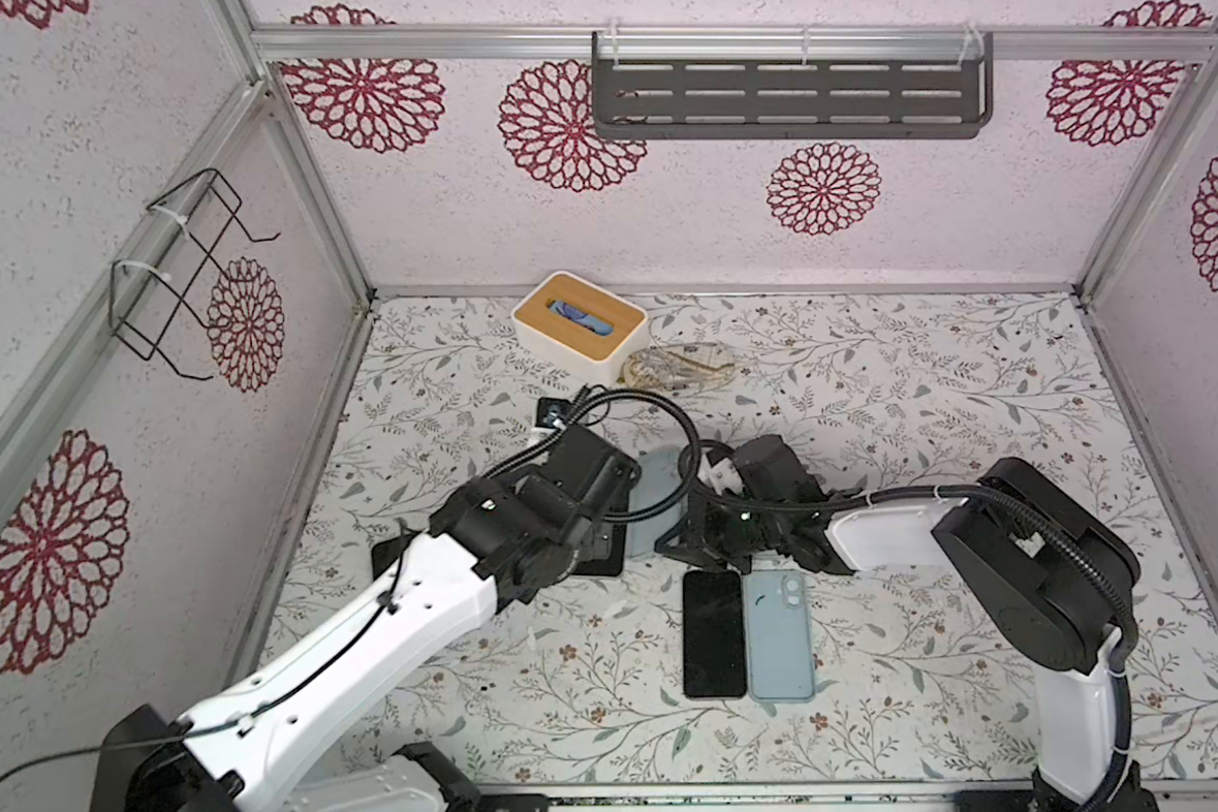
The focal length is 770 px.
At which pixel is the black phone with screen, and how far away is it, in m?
(717, 643), 0.871 m
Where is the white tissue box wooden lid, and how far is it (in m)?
(567, 323), 1.120 m
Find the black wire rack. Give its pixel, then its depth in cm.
(146, 301), 73.9 cm
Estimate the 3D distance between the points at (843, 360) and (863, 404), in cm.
8.5
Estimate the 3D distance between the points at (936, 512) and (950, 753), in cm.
37.9
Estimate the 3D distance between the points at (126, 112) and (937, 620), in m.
1.016
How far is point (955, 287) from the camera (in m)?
1.265
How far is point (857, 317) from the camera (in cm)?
120.8
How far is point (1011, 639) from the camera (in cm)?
55.8
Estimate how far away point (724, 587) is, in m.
0.921
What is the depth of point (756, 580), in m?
0.930
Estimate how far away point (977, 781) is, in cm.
79.6
